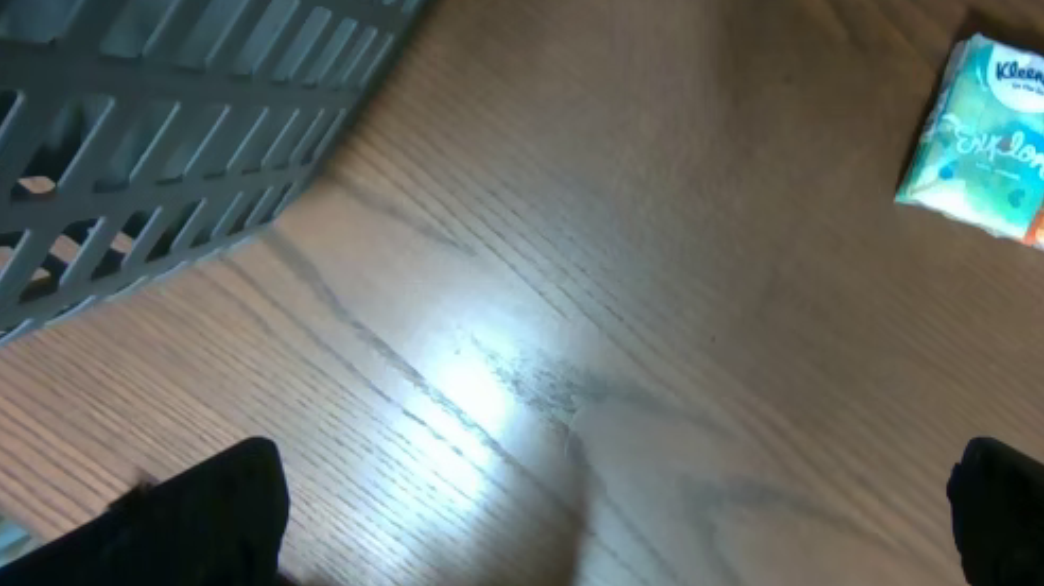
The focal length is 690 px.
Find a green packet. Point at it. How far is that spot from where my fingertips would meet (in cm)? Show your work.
Where the fingertips would meet: pixel (604, 481), depth ≈ 9.5 cm
Green packet: pixel (985, 164), depth ≈ 28.4 cm
Forward = object depth − fingertip depth = 28.4 − 9.5 = 18.9 cm
Right of the fingertips ≈ 15.6 cm
Down from the fingertips ≈ -6.4 cm
Straight-line distance = √(forward² + right² + down²) = √(18.9² + 15.6² + (-6.4)²) = 25.3 cm
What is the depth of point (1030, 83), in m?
0.28
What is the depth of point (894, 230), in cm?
31.8
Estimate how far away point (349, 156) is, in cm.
33.1
